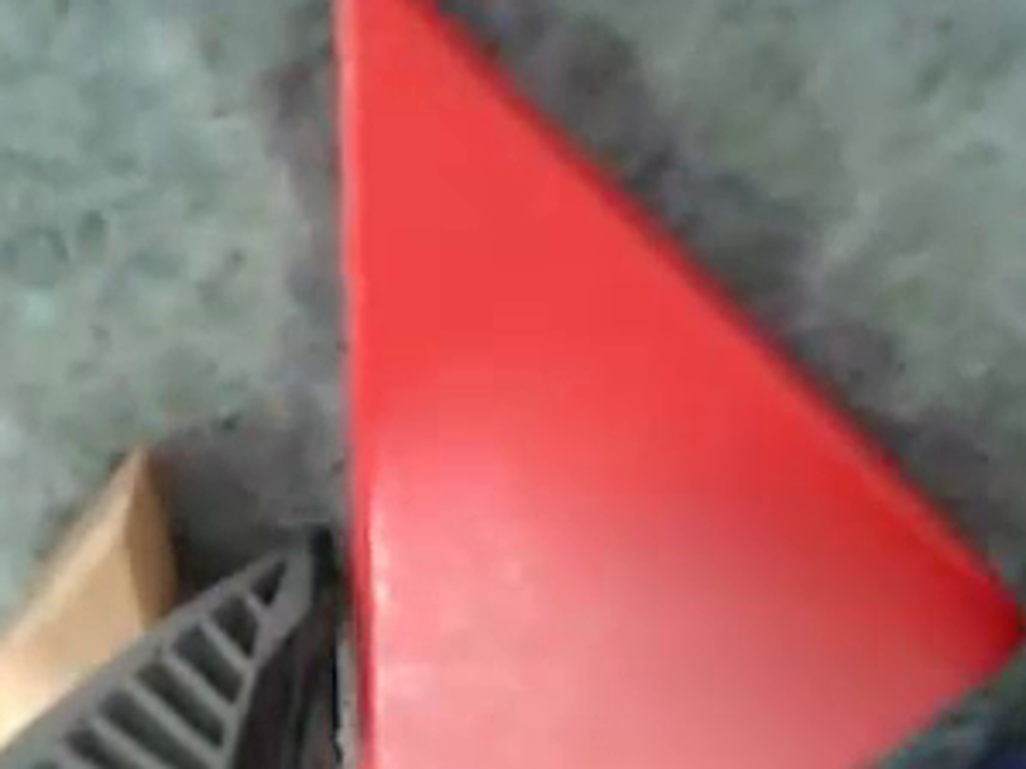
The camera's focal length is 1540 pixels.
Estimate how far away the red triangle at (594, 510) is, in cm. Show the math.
Physical size: about 4.1 cm
Edge pixels: (356, 518), (925, 501)
Size in the image = sqrt((925 - 356)^2 + (518 - 501)^2) = 569 px
Depth = focal length * physical size / size in the image = 1540 * 4.1 / 569 = 11.1 cm
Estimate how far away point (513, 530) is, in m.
0.110
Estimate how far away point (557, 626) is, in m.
0.113
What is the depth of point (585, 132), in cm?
10.6
